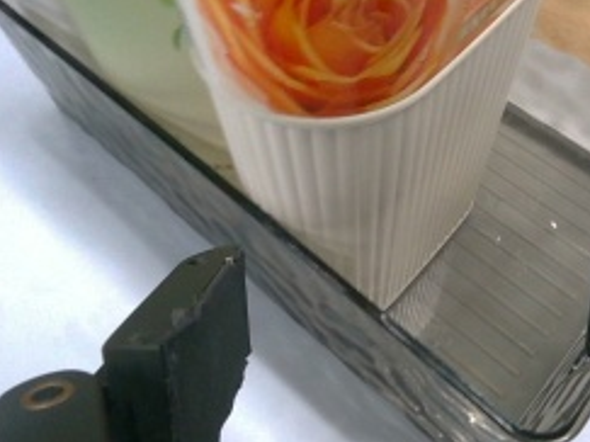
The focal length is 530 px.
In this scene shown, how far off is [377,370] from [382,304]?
3.2 cm

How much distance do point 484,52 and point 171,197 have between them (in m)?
0.14

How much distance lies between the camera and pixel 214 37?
0.09m

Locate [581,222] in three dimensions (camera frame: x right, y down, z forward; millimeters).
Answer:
(123, 0, 212)

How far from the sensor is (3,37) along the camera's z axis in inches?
12.18

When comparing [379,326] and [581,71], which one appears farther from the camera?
[581,71]

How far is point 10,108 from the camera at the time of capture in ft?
0.92

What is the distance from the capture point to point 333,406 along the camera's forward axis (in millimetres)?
187

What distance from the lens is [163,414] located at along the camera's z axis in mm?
69

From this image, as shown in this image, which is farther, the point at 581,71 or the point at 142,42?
the point at 581,71

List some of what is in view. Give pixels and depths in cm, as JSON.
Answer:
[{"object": "green bottle", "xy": [120, 18], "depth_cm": 14.2}, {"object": "rose-printed cream bottle", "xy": [370, 163], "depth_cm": 11.5}]

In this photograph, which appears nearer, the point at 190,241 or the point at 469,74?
the point at 469,74

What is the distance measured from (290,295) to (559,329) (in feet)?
0.34

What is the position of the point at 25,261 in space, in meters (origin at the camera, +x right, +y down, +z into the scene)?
(-0.109, 0.017, 0.235)

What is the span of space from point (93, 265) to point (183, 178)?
79mm

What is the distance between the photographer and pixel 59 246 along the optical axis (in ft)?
0.78

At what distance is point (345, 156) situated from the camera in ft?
0.36

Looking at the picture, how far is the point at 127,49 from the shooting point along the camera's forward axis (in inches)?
5.93
